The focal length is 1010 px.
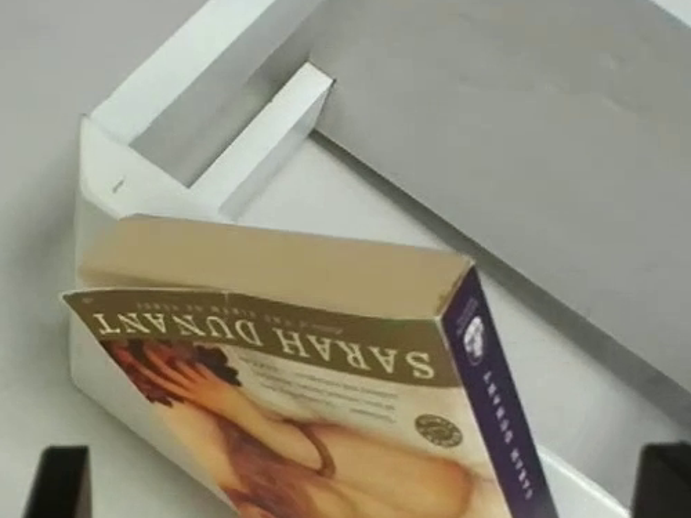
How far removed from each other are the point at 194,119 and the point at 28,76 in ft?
0.732

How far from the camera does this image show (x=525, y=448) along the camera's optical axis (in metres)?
0.286

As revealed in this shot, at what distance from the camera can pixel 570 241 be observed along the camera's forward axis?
1.829ft

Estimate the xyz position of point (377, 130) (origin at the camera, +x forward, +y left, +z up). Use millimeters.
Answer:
(582, -16, 70)

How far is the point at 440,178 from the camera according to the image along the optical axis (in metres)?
0.580

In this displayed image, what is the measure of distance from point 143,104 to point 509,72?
0.690 ft

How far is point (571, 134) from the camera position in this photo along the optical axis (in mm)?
510

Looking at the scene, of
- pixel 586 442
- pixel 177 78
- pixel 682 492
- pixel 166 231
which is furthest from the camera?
pixel 586 442

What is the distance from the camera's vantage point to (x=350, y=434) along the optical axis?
293 mm

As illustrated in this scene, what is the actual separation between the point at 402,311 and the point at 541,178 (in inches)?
12.19

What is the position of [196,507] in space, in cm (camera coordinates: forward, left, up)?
(49.0, 7.3, -12.3)

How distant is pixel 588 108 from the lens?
0.494m

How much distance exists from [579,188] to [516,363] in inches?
4.68

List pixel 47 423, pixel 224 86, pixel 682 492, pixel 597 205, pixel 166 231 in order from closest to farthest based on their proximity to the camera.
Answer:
pixel 682 492 → pixel 166 231 → pixel 224 86 → pixel 47 423 → pixel 597 205

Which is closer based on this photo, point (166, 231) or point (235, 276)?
point (235, 276)

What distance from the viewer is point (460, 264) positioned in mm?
251

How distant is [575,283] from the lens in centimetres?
57.5

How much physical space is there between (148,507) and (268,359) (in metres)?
0.227

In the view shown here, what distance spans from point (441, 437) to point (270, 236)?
0.239 feet

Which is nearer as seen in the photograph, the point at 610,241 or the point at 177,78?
the point at 177,78

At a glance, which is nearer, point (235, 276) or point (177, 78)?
point (235, 276)

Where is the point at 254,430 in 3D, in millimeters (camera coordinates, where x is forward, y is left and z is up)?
(329, 30, -56)

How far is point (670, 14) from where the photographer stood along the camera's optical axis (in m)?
0.443
